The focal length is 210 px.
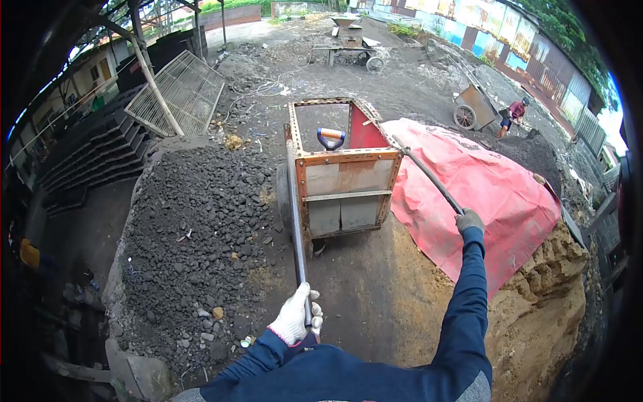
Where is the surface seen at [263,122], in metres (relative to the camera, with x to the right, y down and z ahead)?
(-0.786, -1.139, 2.708)

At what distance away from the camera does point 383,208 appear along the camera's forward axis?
45.94 inches

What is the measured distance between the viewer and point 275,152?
2319 millimetres

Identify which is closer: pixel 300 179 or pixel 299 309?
pixel 299 309

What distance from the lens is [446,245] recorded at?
57.20 inches

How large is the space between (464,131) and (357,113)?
5.438 feet

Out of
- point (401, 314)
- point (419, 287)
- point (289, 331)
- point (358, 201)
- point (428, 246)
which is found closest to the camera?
point (289, 331)

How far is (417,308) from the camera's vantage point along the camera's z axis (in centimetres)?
127.7

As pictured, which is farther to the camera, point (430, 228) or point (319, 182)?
point (430, 228)

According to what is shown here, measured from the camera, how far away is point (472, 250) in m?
0.424

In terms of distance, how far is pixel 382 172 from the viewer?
0.977 meters

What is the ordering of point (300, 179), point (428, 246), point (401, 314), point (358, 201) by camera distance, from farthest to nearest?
1. point (428, 246)
2. point (401, 314)
3. point (358, 201)
4. point (300, 179)

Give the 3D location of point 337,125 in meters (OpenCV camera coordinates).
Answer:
(0.250, -1.025, 2.613)

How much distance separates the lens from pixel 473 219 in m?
0.476

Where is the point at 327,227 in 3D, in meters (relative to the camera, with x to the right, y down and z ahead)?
(0.048, 0.145, 1.201)

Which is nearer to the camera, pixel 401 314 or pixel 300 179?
pixel 300 179

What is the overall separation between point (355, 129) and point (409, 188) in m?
0.736

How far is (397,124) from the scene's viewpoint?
7.152 feet

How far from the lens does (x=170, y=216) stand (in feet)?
4.335

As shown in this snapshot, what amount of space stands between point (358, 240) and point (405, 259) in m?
0.437

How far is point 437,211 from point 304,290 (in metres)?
1.512

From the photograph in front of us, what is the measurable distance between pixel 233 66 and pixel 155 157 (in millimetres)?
3048

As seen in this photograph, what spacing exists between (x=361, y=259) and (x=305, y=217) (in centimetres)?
67.0
